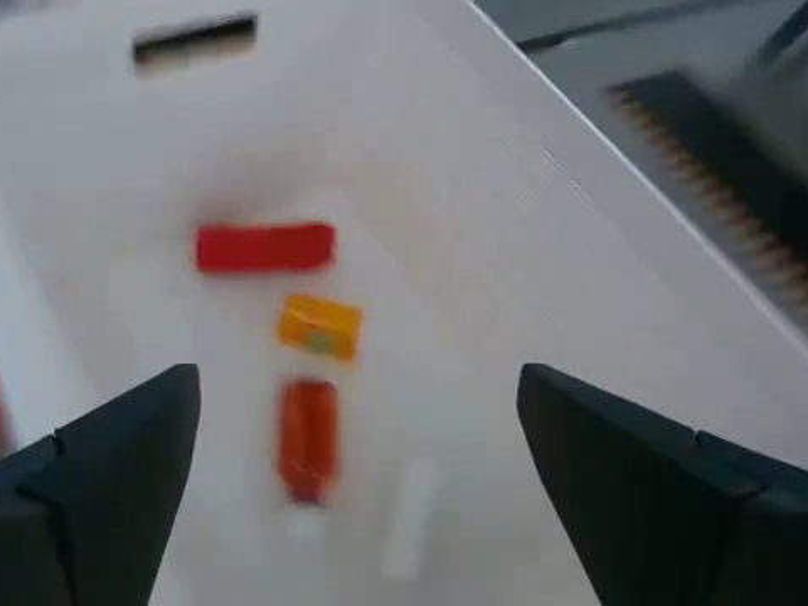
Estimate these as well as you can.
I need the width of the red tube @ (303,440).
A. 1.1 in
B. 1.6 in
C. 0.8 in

B

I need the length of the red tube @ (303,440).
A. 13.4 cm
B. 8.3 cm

B

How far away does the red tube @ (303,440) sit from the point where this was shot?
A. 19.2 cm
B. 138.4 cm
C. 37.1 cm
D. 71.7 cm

C

